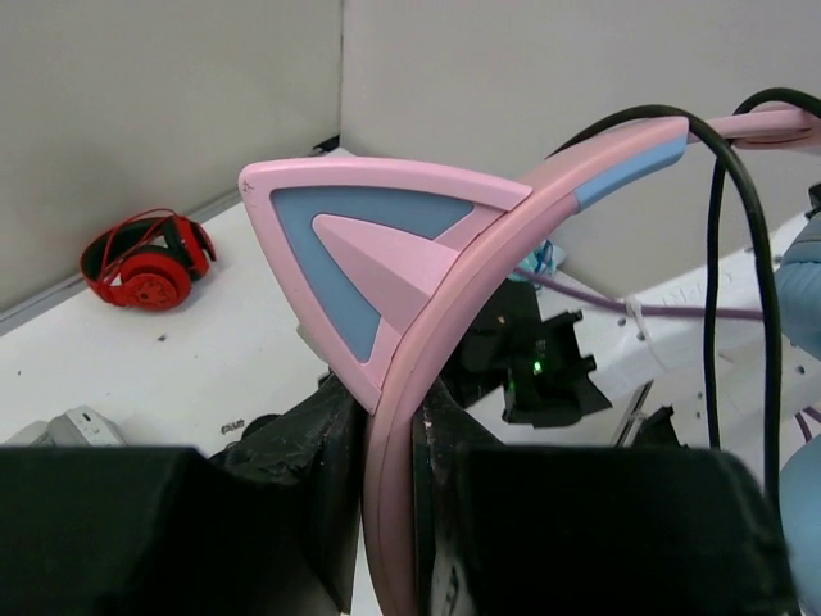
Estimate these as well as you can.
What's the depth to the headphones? About 25.2 inches.
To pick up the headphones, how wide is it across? About 6.3 inches.
